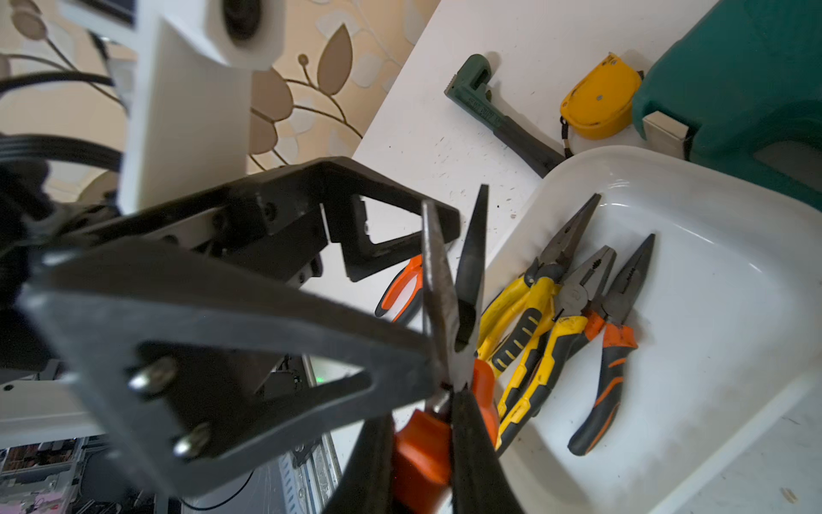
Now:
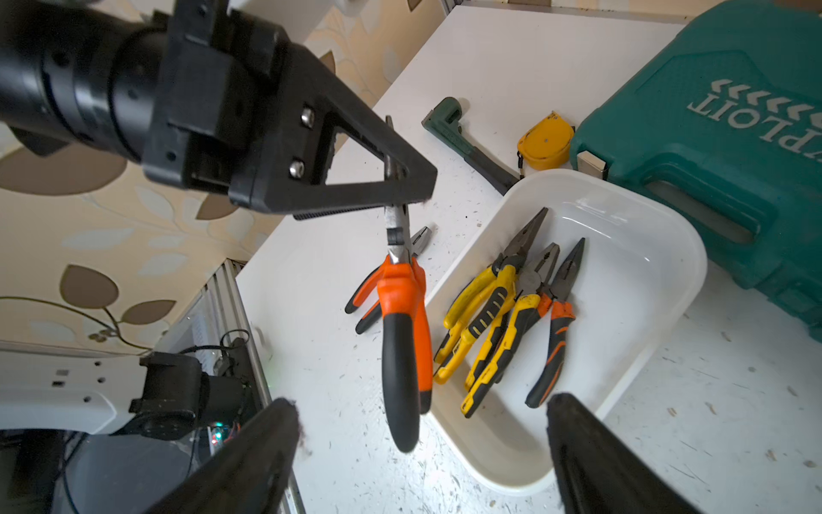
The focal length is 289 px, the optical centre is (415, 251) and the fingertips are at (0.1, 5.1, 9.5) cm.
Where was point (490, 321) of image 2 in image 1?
[525, 342]
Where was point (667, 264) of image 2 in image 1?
[789, 276]
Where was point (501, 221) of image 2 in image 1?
[538, 216]
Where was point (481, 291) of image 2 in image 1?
[513, 304]
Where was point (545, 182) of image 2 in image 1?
[596, 164]
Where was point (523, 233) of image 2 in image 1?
[566, 231]
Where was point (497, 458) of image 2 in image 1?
[534, 507]
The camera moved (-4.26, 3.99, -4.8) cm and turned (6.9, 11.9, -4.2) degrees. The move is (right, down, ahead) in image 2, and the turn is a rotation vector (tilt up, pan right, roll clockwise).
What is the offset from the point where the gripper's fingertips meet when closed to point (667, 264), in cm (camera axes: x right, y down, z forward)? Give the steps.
In image 1: (789, 276)
Lens distortion: small
Corrected for the turn = (789, 276) rotated by (-6.9, -11.9, 4.2) degrees = (663, 324)
Shift in y = 324 − 264 = 60 px
Pixels from centre = 324 − 251 = 73 px
Depth = (focal length × move down − pixels from centre × move ahead) ÷ shift = (289 × 3.99 − 73 × (-4.8)) ÷ 60 = (1153.11 − (-350.4)) ÷ 60 = 1503.51 ÷ 60 = 25.1 cm
Right of the camera = (x − centre x) × depth ÷ focal length = (667 − 415) × 25.1 ÷ 289 = 21.9 cm
Down from the camera = (y − centre y) × depth ÷ focal length = (264 − 251) × 25.1 ÷ 289 = 1.1 cm
Offset = (right, down, depth) − fingertips = (21.9, 1.1, 25.1) − (0.1, 5.1, 9.5) = (21.8, -4.0, 15.6) cm
Is that point where the fingertips would close? no
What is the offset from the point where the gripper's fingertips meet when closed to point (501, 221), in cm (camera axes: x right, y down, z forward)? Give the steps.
In image 1: (538, 216)
Lens distortion: small
Corrected for the turn = (538, 216) rotated by (-6.9, -11.9, 4.2) degrees = (472, 259)
Shift in y = 259 − 221 = 38 px
Pixels from centre = 259 − 251 = 8 px
Depth = (focal length × move down − pixels from centre × move ahead) ÷ shift = (289 × 3.99 − 8 × (-4.8)) ÷ 38 = (1153.11 − (-38.4)) ÷ 38 = 1191.51 ÷ 38 = 31.4 cm
Right of the camera ≈ 9.3 cm
Down from the camera ≈ -3.0 cm
Offset = (right, down, depth) − fingertips = (9.3, -3.0, 31.4) − (0.1, 5.1, 9.5) = (9.2, -8.1, 21.9) cm
Is that point where the fingertips would close? no
